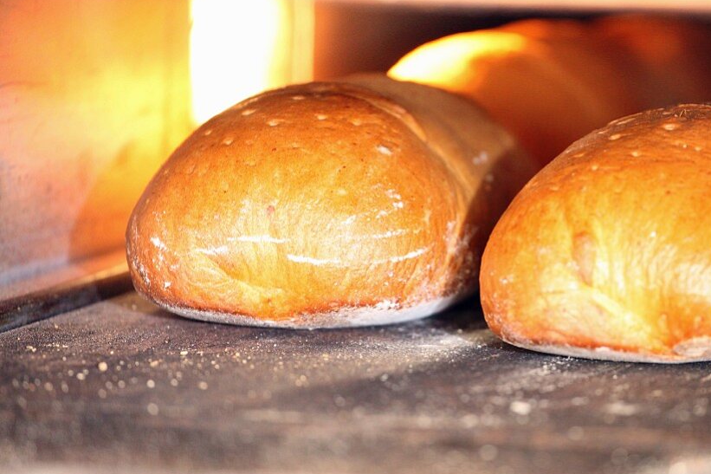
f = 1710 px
[request] In this picture, how far from the camera is the golden brown loaf located at (326, 207) (millimetres)? Digits only.
[reply] 695
[request] I want to know how far the spot at (167, 256) is from the camera. Measure in millimetres. Digits only.
[reply] 703
[request] I need to know: is the spot at (64, 54) over 1000 mm from the camera?
[reply] No
